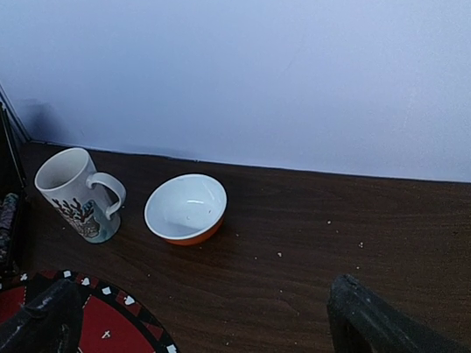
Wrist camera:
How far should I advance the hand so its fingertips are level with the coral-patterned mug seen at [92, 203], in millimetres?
Roughly 272 mm.

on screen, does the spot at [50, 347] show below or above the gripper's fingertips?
In the 2D image, the spot at [50, 347] is below the gripper's fingertips.

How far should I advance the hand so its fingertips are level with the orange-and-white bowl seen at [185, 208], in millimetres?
Roughly 298 mm.

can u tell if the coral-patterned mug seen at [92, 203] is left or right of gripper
Confirmed: left.

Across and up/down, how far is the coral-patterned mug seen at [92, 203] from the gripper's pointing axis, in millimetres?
The sideways and vertical offset from the gripper's axis to the coral-patterned mug seen at [92, 203] is 157 mm left and 156 mm down.

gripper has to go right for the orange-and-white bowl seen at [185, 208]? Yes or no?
No

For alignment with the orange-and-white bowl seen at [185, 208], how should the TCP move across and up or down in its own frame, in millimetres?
The gripper should go 24 mm left and 179 mm down.

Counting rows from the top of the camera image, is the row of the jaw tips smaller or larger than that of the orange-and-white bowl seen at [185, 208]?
The row number is larger for the jaw tips.

